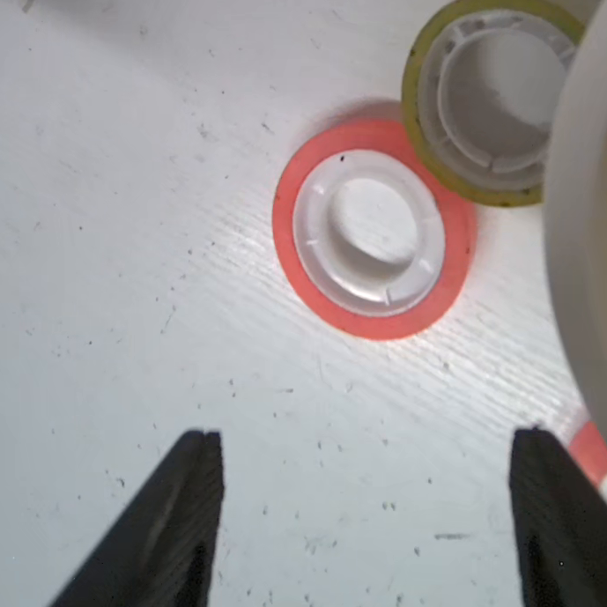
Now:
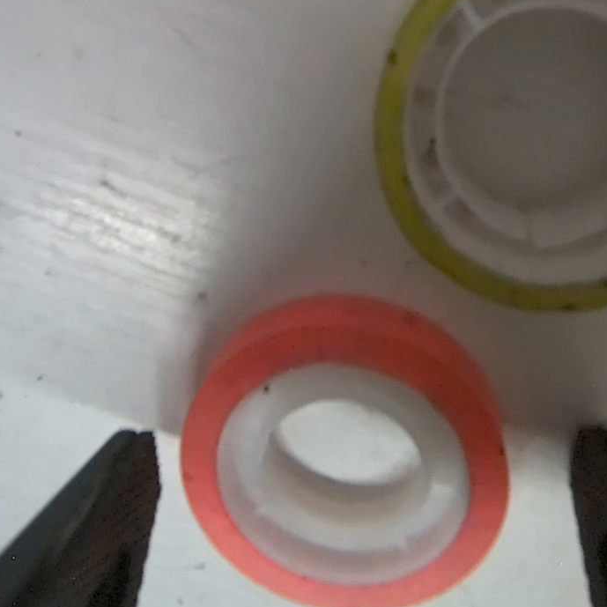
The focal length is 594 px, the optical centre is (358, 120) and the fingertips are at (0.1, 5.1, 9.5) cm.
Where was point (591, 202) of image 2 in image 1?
[529, 154]
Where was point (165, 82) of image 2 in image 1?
[302, 68]
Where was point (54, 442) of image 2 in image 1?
[213, 289]
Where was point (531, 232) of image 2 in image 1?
[491, 164]
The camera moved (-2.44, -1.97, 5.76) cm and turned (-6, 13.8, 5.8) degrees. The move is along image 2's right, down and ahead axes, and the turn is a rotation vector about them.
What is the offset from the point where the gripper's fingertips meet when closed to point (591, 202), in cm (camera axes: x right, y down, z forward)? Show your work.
Same point in image 1: (529, 154)
Lens distortion: small
Corrected for the turn = (529, 154) rotated by (6, -13.8, -5.8) degrees = (381, 82)
Shift in x = 381 - 591 = -210 px
Pixels from centre = 381 - 358 = 23 px
Depth = (focal length × move right - pixels from centre × move ahead) / shift = (594 × (-2.44) - 23 × 5.76) / (-210) = (-1449.36 - 132.48) / (-210) = -1581.84 / (-210) = 7.5 cm
Right of the camera = (x - centre x) × depth / focal length = (591 - 358) × 7.5 / 594 = 2.9 cm
Down from the camera = (y - centre y) × depth / focal length = (202 - 120) × 7.5 / 594 = 1.0 cm
Offset = (right, down, depth) - fingertips = (2.9, 1.0, 7.5) - (0.1, 5.1, 9.5) = (2.8, -4.1, -2.0) cm
Would closing now pinch that exact spot? no
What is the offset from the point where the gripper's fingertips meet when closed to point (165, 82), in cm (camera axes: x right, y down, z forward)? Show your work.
Same point in image 1: (302, 68)
Lens distortion: small
Corrected for the turn = (302, 68) rotated by (6, -13.8, -5.8) degrees = (141, 14)
Shift in y = 14 - 82 = -68 px
Pixels from centre = 14 - 120 = -106 px
Depth = (focal length × move down - pixels from centre × move ahead) / shift = (594 × (-1.97) - (-106) × 5.76) / (-68) = (-1170.18 - (-610.56)) / (-68) = -559.62 / (-68) = 8.2 cm
Right of the camera = (x - centre x) × depth / focal length = (165 - 358) × 8.2 / 594 = -2.7 cm
Down from the camera = (y - centre y) × depth / focal length = (82 - 120) × 8.2 / 594 = -0.5 cm
Offset = (right, down, depth) - fingertips = (-2.7, -0.5, 8.2) - (0.1, 5.1, 9.5) = (-2.8, -5.6, -1.3) cm
Would closing now pinch that exact spot? no
